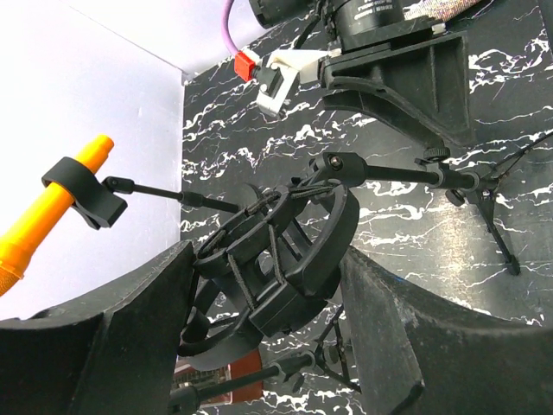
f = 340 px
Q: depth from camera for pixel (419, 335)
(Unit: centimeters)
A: 6.9 cm.
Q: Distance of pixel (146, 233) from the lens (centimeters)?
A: 72.9 cm.
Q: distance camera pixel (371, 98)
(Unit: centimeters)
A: 31.4 cm.
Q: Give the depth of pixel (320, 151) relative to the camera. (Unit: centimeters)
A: 58.0 cm.
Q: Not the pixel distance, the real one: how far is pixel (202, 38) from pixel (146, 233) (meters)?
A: 0.457 m.
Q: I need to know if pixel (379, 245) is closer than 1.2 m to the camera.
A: Yes.
